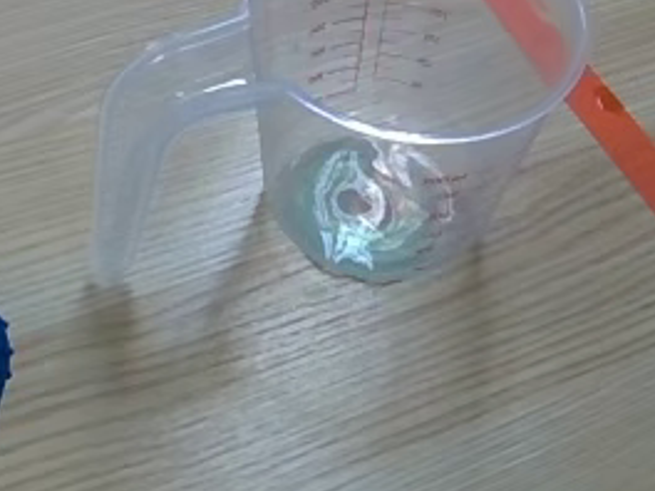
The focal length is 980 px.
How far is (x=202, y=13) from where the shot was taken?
1.242 feet

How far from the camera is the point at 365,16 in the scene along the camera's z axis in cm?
31.4

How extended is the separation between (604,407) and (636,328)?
1.28 inches

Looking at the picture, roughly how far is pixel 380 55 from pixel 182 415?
5.32 inches

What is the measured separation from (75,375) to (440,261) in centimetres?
12.0

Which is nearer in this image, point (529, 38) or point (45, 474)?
point (45, 474)

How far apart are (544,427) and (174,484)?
11.2 cm

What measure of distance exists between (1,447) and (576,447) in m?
0.169

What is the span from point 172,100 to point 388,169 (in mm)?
60

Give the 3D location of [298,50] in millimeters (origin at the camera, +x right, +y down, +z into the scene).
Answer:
(-9, -63, 318)

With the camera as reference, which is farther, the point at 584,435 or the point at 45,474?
the point at 584,435

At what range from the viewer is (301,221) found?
0.985ft

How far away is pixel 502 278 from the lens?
0.324m

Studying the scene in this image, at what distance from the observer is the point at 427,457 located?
28.5cm

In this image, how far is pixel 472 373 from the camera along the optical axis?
30.3 centimetres

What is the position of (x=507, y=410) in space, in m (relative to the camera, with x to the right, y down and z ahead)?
(0.054, 0.050, 0.297)

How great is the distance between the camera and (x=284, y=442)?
0.927ft

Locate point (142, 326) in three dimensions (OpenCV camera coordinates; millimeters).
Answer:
(-57, 25, 299)

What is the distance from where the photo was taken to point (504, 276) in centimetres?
32.4

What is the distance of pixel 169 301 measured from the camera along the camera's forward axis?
0.305 m
